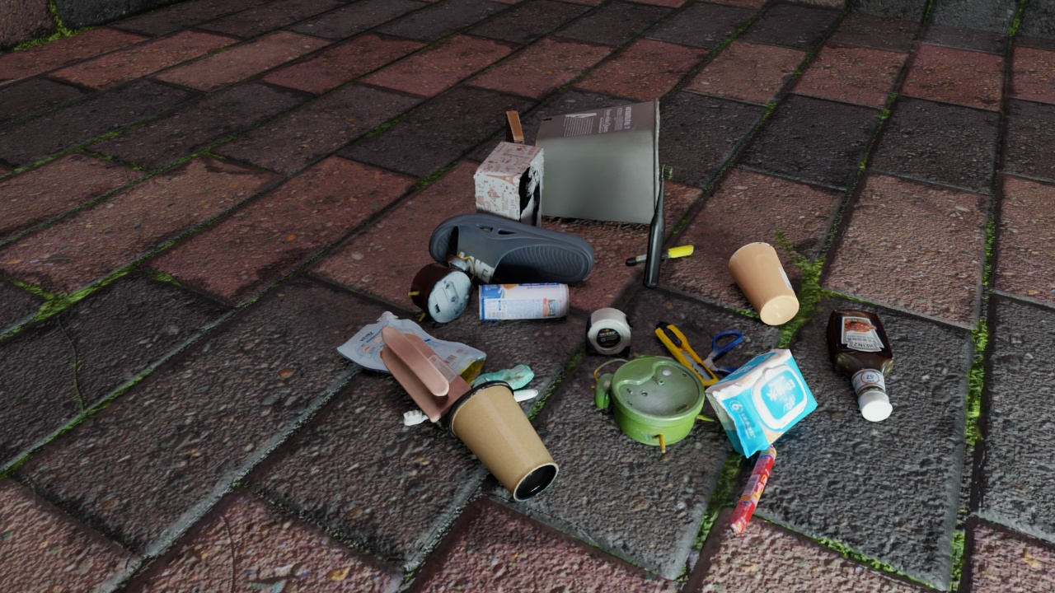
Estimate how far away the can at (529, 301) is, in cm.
114.0
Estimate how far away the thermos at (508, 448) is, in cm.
89.2
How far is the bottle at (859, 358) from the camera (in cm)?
103.9
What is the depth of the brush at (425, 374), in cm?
95.8
